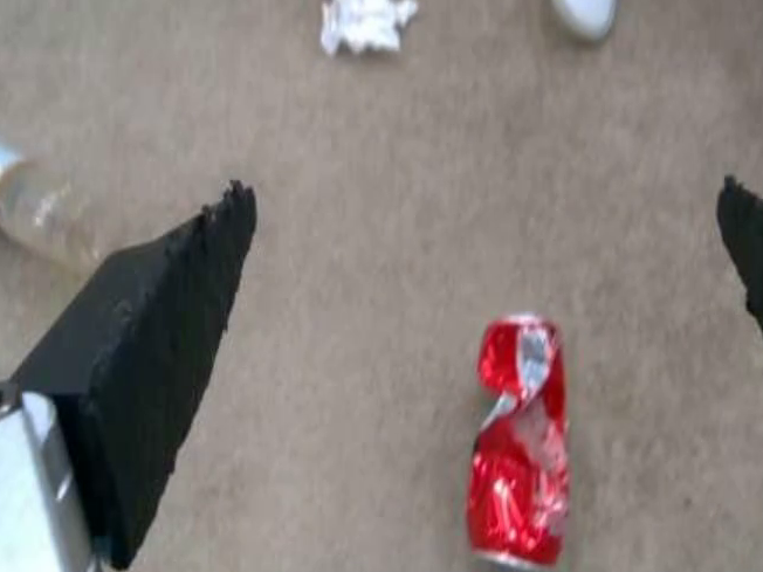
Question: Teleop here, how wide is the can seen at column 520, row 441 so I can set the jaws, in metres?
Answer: Approx. 0.058m

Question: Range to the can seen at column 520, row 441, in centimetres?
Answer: Approx. 34.6cm

